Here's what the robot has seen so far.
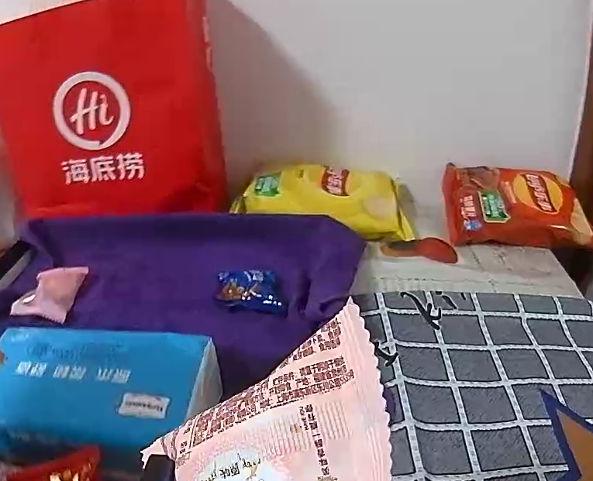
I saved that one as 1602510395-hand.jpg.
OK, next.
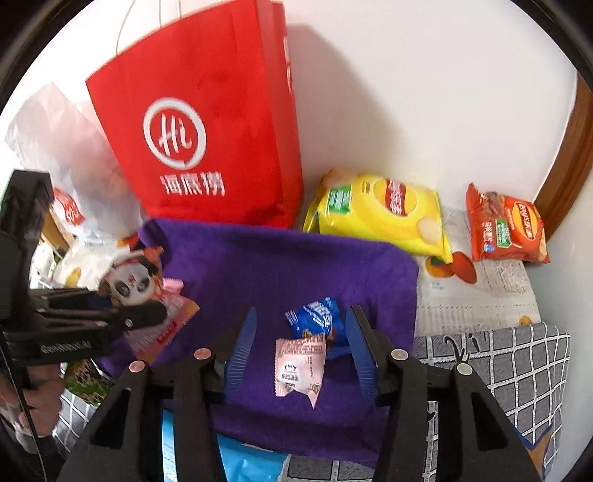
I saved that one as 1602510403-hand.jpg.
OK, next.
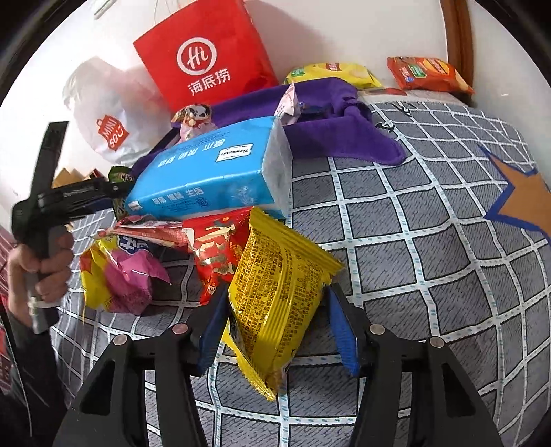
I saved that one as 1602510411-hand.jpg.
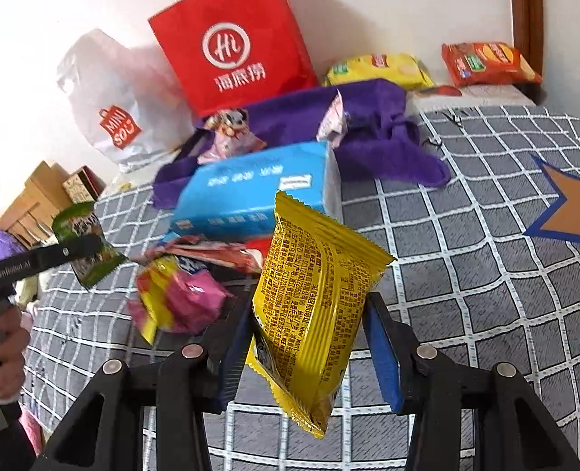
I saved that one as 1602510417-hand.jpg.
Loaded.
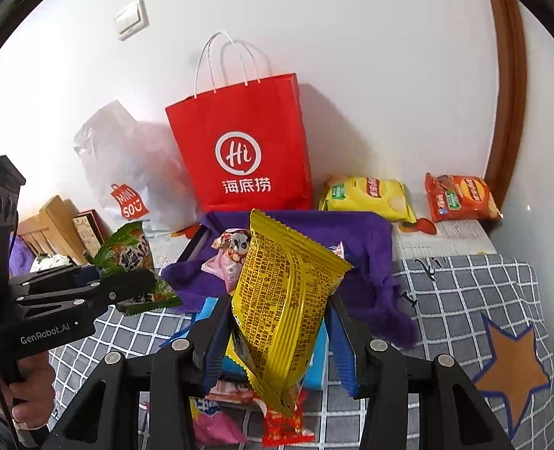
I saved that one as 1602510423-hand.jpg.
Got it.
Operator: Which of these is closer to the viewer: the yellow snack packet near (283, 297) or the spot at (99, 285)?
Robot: The yellow snack packet near (283, 297).
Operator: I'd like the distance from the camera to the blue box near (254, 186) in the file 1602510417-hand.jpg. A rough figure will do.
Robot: Approximately 236 millimetres.
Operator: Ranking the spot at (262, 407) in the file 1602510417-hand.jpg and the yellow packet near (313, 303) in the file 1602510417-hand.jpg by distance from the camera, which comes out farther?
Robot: The spot at (262, 407) in the file 1602510417-hand.jpg.
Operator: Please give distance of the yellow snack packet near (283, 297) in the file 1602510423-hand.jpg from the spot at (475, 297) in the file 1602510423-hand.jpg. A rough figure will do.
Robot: Approximately 345 millimetres.
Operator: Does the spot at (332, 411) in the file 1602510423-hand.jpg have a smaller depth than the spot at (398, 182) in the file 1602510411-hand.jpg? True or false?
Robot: False.
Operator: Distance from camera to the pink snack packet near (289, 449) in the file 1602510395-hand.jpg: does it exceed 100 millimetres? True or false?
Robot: False.
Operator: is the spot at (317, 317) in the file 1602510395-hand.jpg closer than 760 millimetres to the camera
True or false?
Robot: True.
